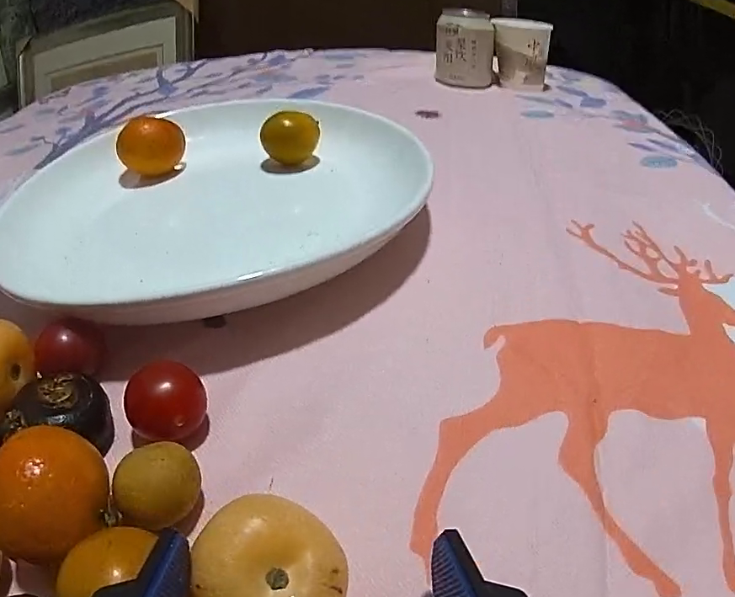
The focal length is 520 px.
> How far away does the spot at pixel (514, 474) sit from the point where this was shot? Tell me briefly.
The spot at pixel (514, 474) appears at a camera distance of 16.2cm.
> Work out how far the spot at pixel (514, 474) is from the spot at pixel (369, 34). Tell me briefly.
Between the spot at pixel (514, 474) and the spot at pixel (369, 34), the distance is 140.2cm.
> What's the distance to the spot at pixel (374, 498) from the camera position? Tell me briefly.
Looking through the camera, the spot at pixel (374, 498) is about 15.5cm away.
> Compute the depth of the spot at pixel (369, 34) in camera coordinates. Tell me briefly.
The spot at pixel (369, 34) lies at roughly 131.3cm from the camera.
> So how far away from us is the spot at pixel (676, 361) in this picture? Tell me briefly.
The range from the camera to the spot at pixel (676, 361) is 20.8cm.
